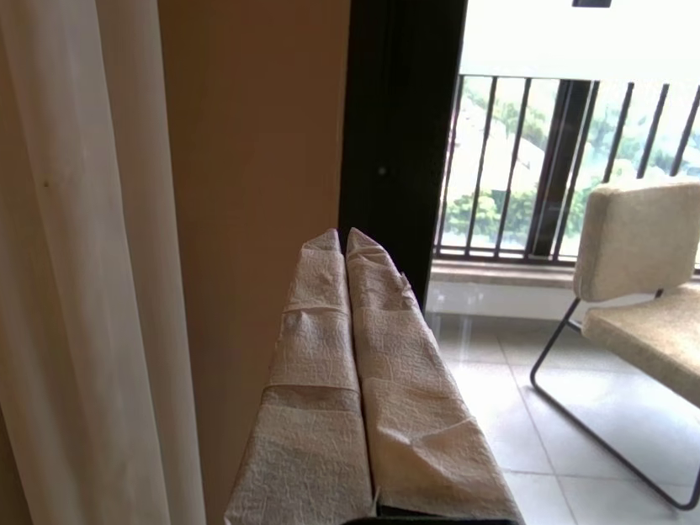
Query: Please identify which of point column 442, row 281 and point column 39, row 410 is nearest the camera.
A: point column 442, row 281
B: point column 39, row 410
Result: B
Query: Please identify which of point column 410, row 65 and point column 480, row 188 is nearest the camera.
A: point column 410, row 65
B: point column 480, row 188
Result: A
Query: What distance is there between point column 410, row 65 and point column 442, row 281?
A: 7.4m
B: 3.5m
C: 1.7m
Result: C
